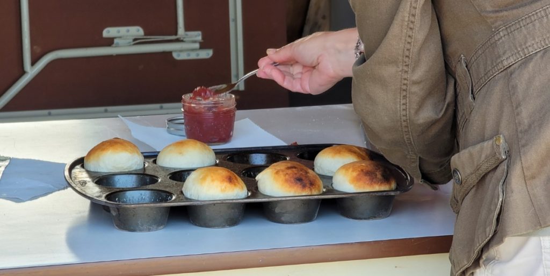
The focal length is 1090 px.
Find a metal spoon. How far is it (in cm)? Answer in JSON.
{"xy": [232, 85], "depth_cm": 151.2}
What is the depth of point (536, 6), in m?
0.996
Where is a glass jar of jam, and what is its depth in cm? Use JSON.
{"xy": [209, 116], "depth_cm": 148.8}
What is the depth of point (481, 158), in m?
1.014
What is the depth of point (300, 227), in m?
1.202
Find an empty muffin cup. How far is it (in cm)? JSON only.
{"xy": [139, 212], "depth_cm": 117.4}
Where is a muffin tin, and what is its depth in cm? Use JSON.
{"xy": [166, 185], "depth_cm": 124.9}
